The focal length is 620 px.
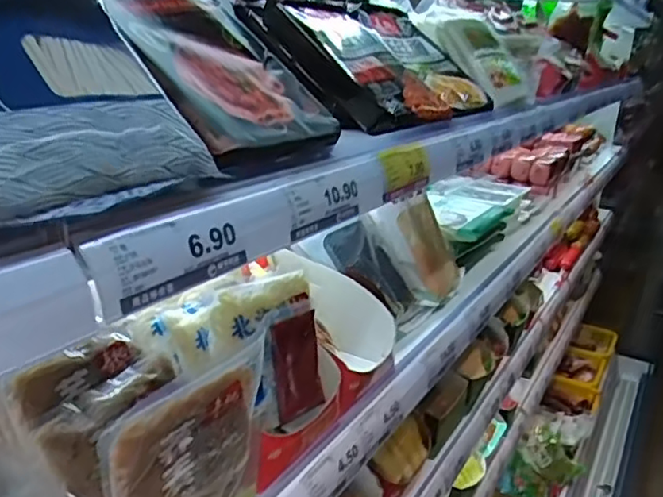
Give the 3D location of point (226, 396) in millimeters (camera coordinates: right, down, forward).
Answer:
(-64, 91, 374)

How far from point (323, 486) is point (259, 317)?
0.156 m

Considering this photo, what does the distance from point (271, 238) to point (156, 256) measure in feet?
0.293

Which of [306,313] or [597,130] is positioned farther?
[597,130]

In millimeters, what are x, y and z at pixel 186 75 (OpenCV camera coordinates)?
(-87, -103, 369)

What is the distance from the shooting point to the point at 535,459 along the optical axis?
65.61 inches

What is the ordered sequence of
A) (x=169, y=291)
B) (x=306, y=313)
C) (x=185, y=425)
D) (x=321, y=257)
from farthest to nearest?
1. (x=321, y=257)
2. (x=306, y=313)
3. (x=185, y=425)
4. (x=169, y=291)

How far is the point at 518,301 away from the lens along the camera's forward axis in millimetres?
1303

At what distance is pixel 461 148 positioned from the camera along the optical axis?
0.649m

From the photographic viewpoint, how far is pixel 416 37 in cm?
79.0

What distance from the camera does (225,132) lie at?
35.2cm

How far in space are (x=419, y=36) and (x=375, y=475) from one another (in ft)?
1.844

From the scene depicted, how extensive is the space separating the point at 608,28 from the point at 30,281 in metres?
1.653

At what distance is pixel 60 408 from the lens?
1.218ft

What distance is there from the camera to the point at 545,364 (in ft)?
5.460

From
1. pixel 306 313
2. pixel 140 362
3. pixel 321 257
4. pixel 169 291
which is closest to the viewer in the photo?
pixel 169 291

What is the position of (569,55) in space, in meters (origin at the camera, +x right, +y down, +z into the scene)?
(0.468, -0.379, 1.235)

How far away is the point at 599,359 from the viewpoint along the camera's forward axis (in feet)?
7.394

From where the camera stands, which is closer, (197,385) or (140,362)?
(197,385)

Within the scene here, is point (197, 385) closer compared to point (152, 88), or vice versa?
point (152, 88)

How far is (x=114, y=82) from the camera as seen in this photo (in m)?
0.294

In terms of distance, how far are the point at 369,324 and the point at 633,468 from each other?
1831 mm

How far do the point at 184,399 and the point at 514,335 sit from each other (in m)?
1.005
